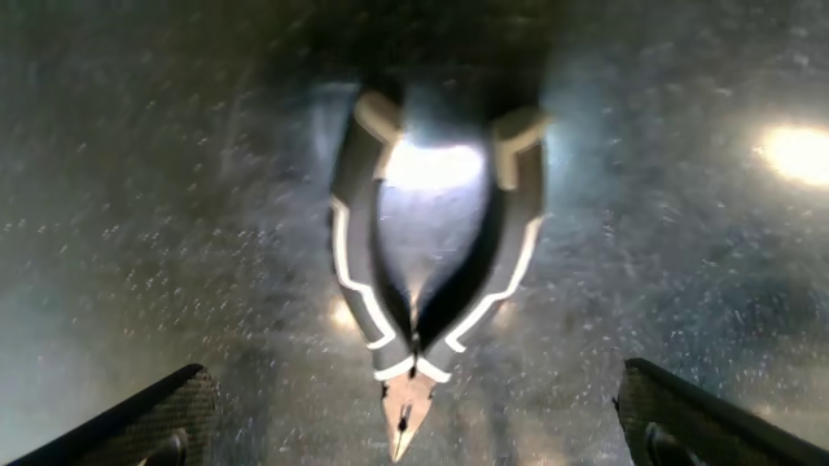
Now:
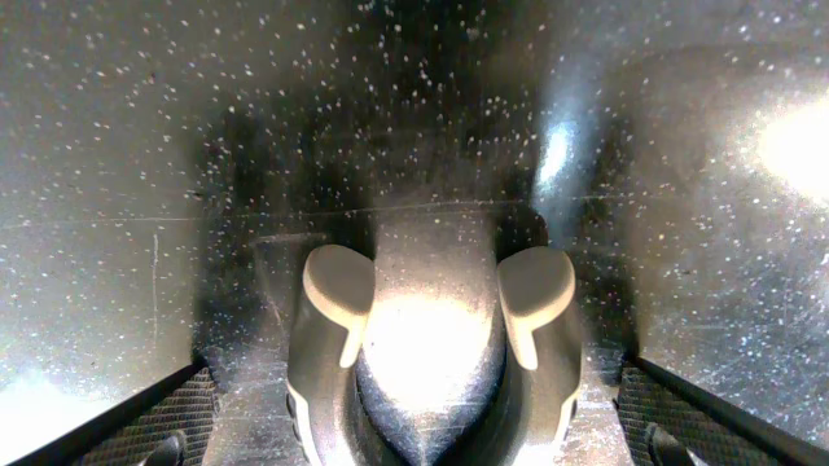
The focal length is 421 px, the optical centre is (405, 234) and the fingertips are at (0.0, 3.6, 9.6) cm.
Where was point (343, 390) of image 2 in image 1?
[371, 210]
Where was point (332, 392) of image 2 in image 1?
[366, 204]
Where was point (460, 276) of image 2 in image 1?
[462, 130]
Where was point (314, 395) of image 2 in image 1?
[352, 205]
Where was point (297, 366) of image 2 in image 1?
[341, 181]
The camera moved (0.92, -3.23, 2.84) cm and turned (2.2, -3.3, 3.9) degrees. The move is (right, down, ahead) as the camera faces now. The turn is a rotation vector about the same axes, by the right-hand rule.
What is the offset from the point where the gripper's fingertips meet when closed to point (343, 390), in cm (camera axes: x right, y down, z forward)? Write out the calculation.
Same point in image 1: (371, 210)
Lens distortion: small
With the camera's turn undone = (371, 210) rotated by (-2.2, 3.3, -3.9) degrees = (394, 228)
Shift in y = 228 - 390 = -162 px
Pixels from centre = 228 - 234 = -6 px
Depth = (focal length × move down - pixels from centre × move ahead) / shift = (421 × (-3.23) - (-6) × 2.84) / (-162) = (-1359.83 - (-17.04)) / (-162) = -1342.79 / (-162) = 8.3 cm
Right of the camera = (x - centre x) × depth / focal length = (343 - 405) × 8.3 / 421 = -1.2 cm
Down from the camera = (y - centre y) × depth / focal length = (390 - 234) × 8.3 / 421 = 3.1 cm
From the fingertips = (right, down, depth) - fingertips = (-1.2, 3.1, 8.3) - (0.0, 3.6, 9.6) = (-1.2, -0.5, -1.3) cm
Is that point where the fingertips would close? maybe
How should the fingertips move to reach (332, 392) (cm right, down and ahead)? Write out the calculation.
Same point in image 1: (366, 204)
Lens distortion: small
With the camera's turn undone = (366, 204) rotated by (-2.2, 3.3, -3.9) degrees = (389, 222)
Shift in y = 222 - 392 = -170 px
Pixels from centre = 222 - 234 = -12 px
Depth = (focal length × move down - pixels from centre × move ahead) / shift = (421 × (-3.23) - (-12) × 2.84) / (-170) = (-1359.83 - (-34.08)) / (-170) = -1325.75 / (-170) = 7.8 cm
Right of the camera = (x - centre x) × depth / focal length = (332 - 405) × 7.8 / 421 = -1.4 cm
Down from the camera = (y - centre y) × depth / focal length = (392 - 234) × 7.8 / 421 = 2.9 cm
From the fingertips = (right, down, depth) - fingertips = (-1.4, 2.9, 7.8) - (0.0, 3.6, 9.6) = (-1.4, -0.7, -1.8) cm
Is that point where the fingertips would close? maybe
